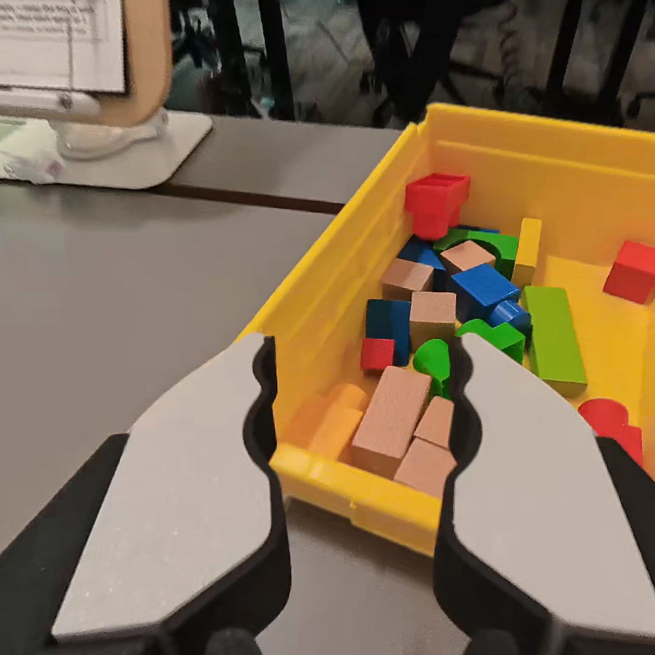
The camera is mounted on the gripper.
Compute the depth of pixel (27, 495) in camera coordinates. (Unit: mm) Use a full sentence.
Judging by eye, pixel (27, 495) is 299 mm from the camera.
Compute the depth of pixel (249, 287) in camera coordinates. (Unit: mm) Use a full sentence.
Judging by eye, pixel (249, 287) is 417 mm from the camera.
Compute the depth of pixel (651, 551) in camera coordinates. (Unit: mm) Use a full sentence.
Judging by eye, pixel (651, 551) is 65 mm from the camera.
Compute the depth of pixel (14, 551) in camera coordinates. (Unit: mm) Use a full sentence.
Judging by eye, pixel (14, 551) is 71 mm from the camera.
